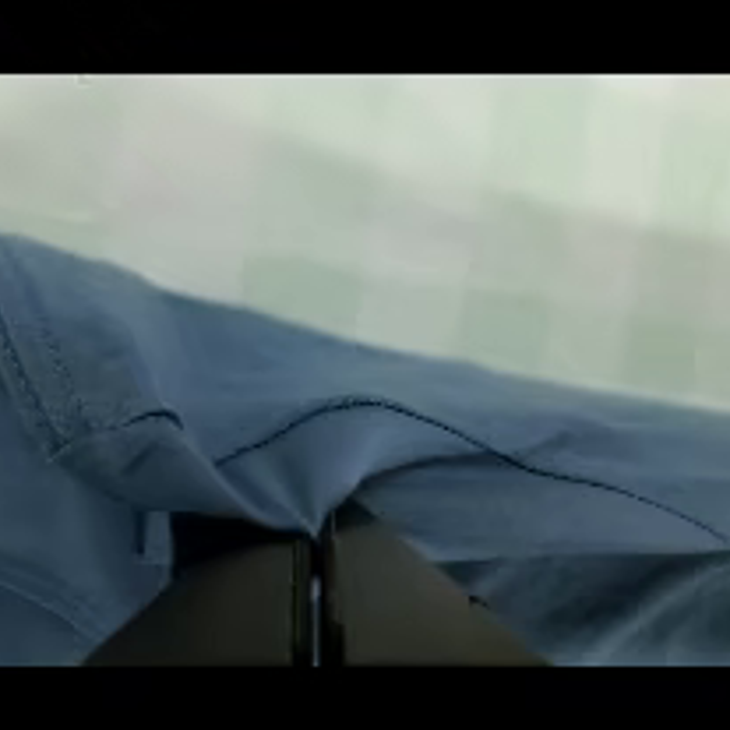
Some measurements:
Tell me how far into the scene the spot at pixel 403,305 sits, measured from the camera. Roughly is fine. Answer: approx. 11 in
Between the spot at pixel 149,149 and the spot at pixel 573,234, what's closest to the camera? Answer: the spot at pixel 149,149
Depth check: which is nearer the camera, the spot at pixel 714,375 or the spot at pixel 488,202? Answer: the spot at pixel 488,202
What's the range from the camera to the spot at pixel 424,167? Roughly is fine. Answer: approx. 11 in
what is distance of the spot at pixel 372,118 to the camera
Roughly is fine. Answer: approx. 10 in
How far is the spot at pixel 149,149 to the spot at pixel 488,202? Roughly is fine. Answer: approx. 5 in
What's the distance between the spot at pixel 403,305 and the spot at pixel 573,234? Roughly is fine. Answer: approx. 3 in
